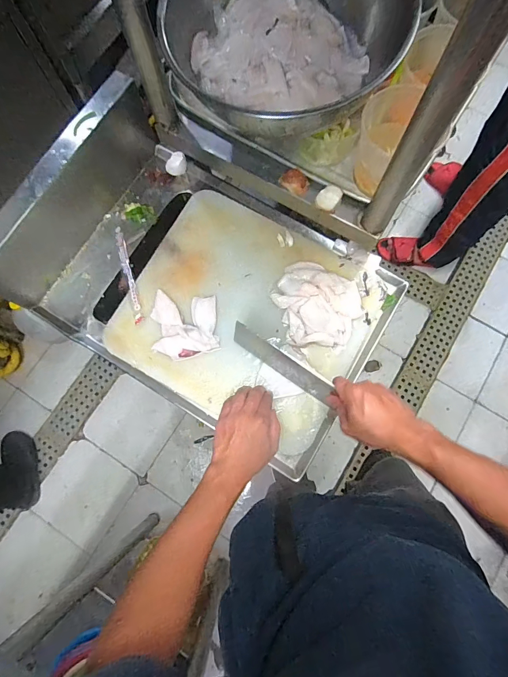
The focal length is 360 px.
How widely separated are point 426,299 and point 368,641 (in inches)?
53.19

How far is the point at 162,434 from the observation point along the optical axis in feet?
4.358

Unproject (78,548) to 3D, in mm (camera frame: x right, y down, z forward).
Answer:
(-602, 721, 1225)

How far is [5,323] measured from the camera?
1256 mm

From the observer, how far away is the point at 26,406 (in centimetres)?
134.4

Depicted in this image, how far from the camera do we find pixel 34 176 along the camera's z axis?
528 mm

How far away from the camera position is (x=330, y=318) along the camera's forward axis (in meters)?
0.589

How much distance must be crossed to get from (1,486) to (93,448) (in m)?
0.343

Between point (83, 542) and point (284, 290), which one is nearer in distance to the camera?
point (284, 290)

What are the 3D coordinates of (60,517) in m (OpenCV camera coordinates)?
(-0.671, 0.623, 1.243)

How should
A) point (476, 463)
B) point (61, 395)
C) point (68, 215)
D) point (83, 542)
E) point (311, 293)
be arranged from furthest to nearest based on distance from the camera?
point (61, 395)
point (83, 542)
point (68, 215)
point (311, 293)
point (476, 463)

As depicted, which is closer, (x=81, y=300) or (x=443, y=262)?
(x=81, y=300)

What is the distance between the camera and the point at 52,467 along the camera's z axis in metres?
1.289

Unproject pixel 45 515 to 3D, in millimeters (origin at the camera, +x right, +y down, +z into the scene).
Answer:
(-728, 618, 1248)

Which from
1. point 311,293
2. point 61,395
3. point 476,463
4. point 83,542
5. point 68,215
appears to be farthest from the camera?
point 61,395

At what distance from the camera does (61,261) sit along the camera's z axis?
660mm

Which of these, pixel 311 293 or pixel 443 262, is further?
pixel 443 262

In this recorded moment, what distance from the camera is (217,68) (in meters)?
0.487

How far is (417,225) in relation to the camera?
1.460 m

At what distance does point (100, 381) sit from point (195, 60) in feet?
3.742

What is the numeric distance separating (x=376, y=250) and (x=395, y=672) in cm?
140.8

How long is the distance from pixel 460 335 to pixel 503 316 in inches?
7.43

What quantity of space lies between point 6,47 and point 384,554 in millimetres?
1435
